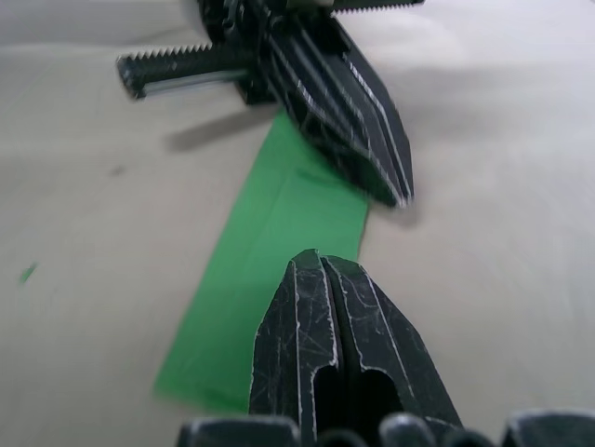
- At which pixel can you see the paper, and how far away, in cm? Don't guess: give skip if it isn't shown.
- (270, 242), 11 cm
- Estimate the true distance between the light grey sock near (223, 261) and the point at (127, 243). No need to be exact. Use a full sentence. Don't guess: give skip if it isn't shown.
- skip
